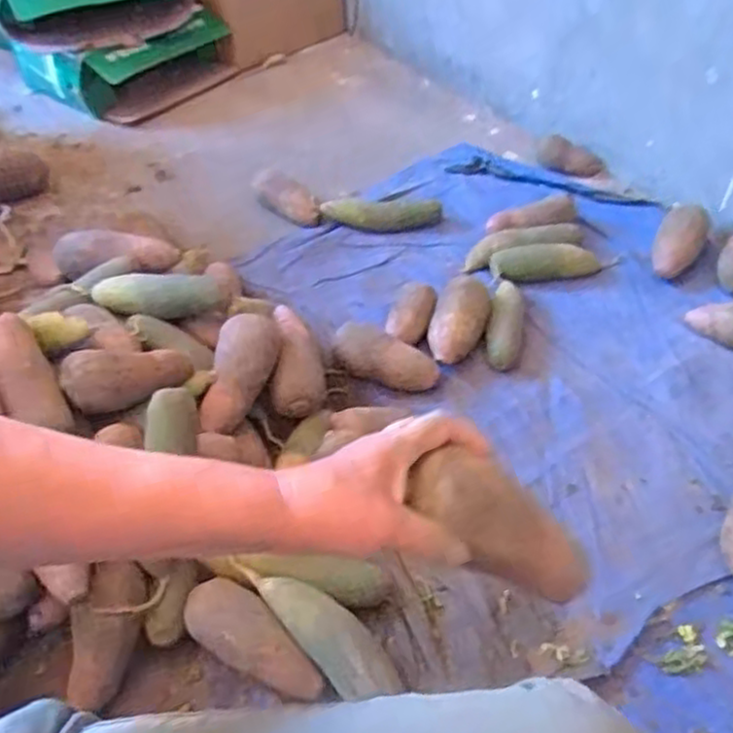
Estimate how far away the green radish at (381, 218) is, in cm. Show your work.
Endpoints: (320, 215), (442, 217)
Physical span ≈ 22.0 cm
Apparent span = √((442 - 320)² + (217 - 215)²) = 122 px
Focal length ≈ 720 px
Distance = focal length × physical span / apparent span = 720 × 22.0 / 122 = 129.8 cm
